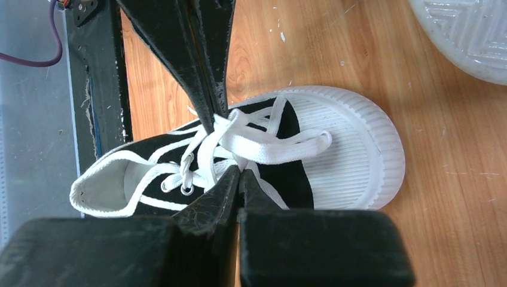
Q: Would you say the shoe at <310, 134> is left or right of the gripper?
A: Right
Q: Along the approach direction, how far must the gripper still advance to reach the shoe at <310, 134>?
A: 1.2 centimetres
